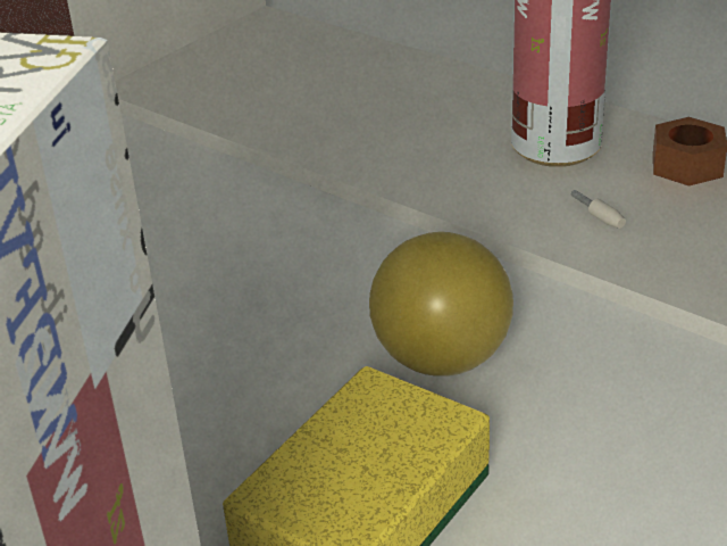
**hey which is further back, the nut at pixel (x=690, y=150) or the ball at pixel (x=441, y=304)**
nut

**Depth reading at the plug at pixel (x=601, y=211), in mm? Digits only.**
649

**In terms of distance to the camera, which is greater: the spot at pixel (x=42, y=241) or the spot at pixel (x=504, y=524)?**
spot at pixel (x=504, y=524)

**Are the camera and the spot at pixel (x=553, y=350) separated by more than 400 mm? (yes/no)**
yes

